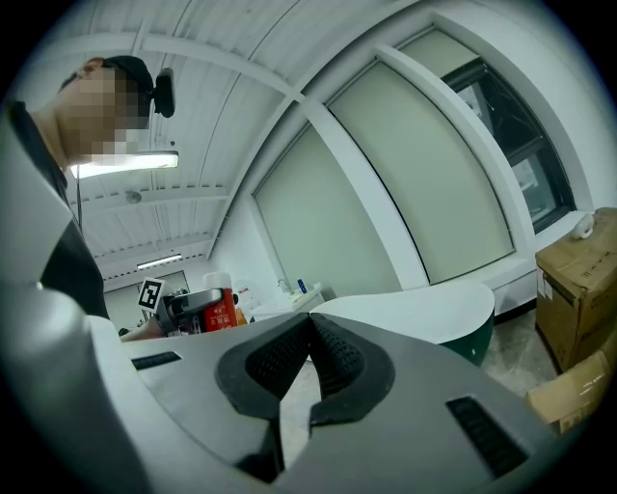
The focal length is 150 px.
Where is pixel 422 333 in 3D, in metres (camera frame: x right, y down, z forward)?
(0.837, 0.663, 0.829)

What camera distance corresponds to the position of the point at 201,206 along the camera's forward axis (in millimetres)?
2426

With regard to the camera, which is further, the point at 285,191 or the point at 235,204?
the point at 235,204

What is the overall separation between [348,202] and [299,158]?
2.772ft

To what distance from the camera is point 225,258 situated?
351.8 cm

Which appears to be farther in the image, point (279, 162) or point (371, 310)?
point (279, 162)

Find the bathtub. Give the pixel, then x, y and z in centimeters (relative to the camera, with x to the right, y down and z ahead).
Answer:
(415, 310), at (79.6, 50.0, 91.7)

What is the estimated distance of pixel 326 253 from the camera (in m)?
1.63

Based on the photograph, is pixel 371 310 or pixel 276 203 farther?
pixel 276 203

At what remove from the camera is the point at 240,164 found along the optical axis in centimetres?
194.6

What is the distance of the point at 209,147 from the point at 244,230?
1.43 m

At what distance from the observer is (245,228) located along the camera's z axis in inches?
95.40

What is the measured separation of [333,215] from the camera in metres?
1.49

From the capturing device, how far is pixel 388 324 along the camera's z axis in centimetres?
103.2

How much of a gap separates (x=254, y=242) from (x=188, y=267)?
4041 millimetres

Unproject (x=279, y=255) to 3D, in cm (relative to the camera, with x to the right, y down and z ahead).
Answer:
(-48.3, 16.0, 219.7)

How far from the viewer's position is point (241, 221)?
247.1cm

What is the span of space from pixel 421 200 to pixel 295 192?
1.36 meters
